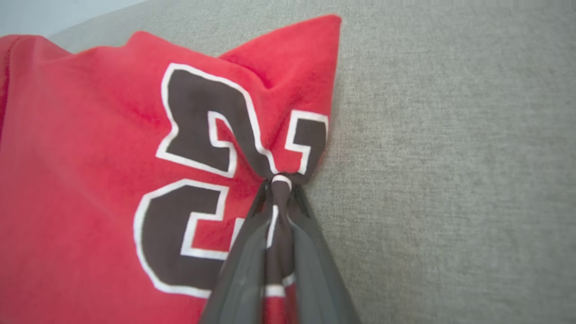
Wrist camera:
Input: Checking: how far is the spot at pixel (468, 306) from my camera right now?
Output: roughly 6.6 centimeters
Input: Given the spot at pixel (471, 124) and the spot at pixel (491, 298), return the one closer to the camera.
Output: the spot at pixel (491, 298)
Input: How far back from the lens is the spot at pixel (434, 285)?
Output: roughly 7.0 centimeters
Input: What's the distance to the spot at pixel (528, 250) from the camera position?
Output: roughly 6.8 centimeters
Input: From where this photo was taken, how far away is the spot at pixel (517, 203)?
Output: roughly 7.5 centimeters
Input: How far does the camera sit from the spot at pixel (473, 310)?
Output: roughly 6.5 centimeters
